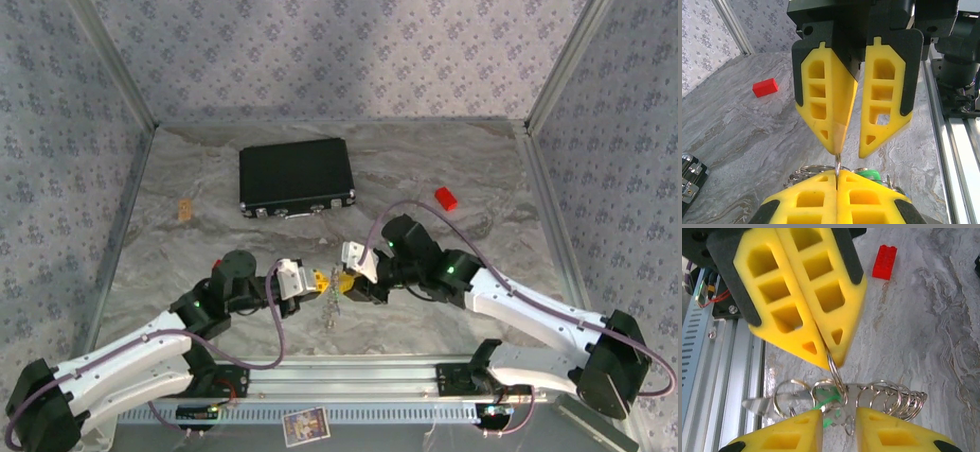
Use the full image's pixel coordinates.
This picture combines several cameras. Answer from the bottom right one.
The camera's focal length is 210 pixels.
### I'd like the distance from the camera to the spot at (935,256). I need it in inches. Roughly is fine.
~15 inches

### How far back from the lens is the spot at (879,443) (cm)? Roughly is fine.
~6 centimetres

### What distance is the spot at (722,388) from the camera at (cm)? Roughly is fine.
~29 centimetres

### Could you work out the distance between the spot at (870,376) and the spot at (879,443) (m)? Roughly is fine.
~0.23 metres

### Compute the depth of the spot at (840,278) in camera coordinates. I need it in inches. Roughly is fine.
~3 inches

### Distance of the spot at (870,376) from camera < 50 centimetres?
yep

